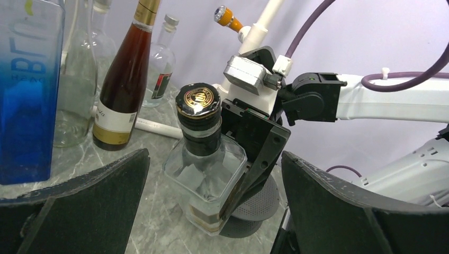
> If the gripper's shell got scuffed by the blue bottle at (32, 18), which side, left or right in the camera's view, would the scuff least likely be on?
right
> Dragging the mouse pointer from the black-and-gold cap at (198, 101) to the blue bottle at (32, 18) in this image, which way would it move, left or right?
left
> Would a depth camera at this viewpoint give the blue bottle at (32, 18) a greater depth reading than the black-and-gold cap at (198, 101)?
yes
